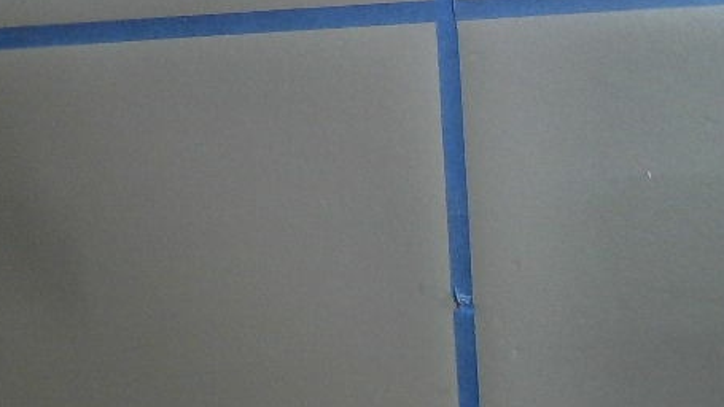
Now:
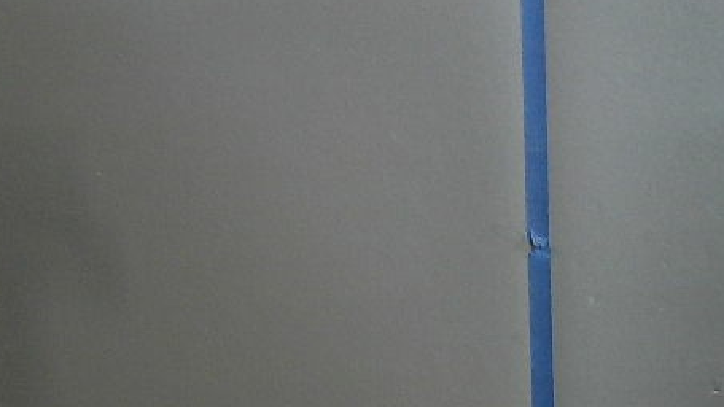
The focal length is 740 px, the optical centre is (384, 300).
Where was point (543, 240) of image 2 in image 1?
[467, 298]
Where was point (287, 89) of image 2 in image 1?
[220, 159]
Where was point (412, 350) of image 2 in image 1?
[346, 405]
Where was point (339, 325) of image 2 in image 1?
[275, 382]
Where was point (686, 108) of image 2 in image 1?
[596, 172]
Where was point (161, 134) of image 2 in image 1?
[98, 203]
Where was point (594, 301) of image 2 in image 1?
[517, 354]
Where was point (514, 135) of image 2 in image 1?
[437, 199]
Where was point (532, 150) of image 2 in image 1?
[454, 213]
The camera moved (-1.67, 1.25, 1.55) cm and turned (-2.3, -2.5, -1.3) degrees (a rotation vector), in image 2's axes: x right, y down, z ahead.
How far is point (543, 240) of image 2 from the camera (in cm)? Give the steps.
Match in image 1: (467, 298)
Lens distortion: small
With the camera's turn undone = (467, 298) rotated by (2.3, 2.5, 1.3) degrees = (500, 270)
Shift in x = 500 - 543 = -43 px
Pixels from centre = 500 - 384 = 116 px
Depth = (focal length * move right - pixels from centre * move ahead) / shift = (740 * (-1.67) - 116 * 1.55) / (-43) = (-1235.8 - 179.8) / (-43) = -1415.6 / (-43) = 32.9 cm
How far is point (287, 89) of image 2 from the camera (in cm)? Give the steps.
Match in image 1: (220, 159)
Lens distortion: small
With the camera's turn undone = (220, 159) rotated by (2.3, 2.5, 1.3) degrees = (256, 126)
Shift in y = 126 - 89 = 37 px
Pixels from centre = 126 - 300 = -174 px
Depth = (focal length * move down - pixels from centre * move ahead) / shift = (740 * 1.25 - (-174) * 1.55) / 37 = (925 - (-269.7)) / 37 = 1194.7 / 37 = 32.3 cm
